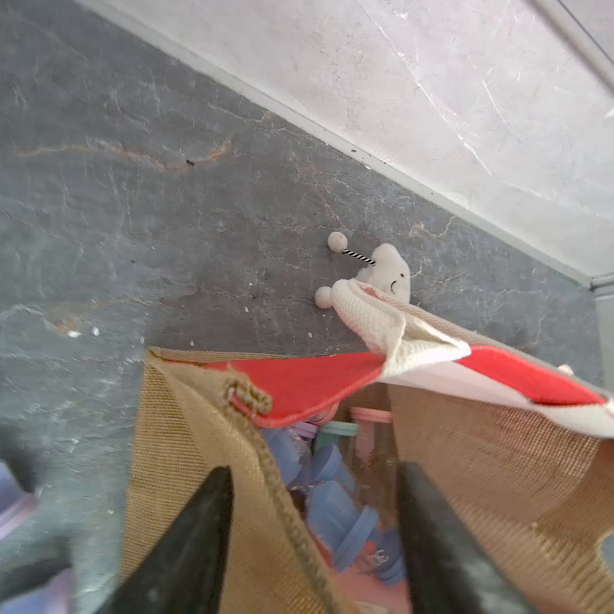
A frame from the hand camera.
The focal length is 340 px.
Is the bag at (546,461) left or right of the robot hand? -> From the hand's current position, the bag is to the right.
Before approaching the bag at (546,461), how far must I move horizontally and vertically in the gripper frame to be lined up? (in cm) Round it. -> The in-plane displacement from the gripper axis to the bag at (546,461) amounts to 13 cm right and 8 cm down.
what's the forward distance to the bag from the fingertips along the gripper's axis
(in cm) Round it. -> To be level with the bag, the gripper must still advance 7 cm.
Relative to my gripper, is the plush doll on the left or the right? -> The plush doll lies to the gripper's right.
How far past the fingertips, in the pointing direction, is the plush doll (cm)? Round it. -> The approach depth from the fingertips to the plush doll is about 28 cm.
